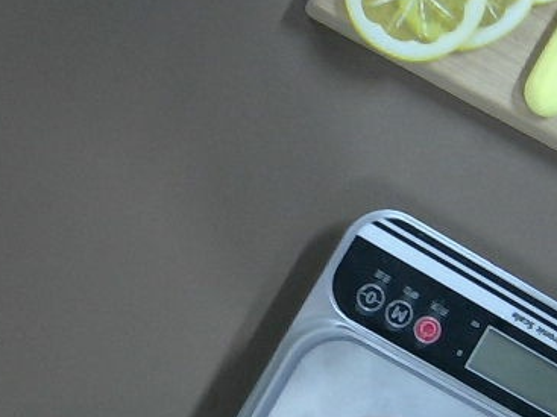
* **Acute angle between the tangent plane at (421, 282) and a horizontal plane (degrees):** 1
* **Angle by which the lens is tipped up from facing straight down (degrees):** 8
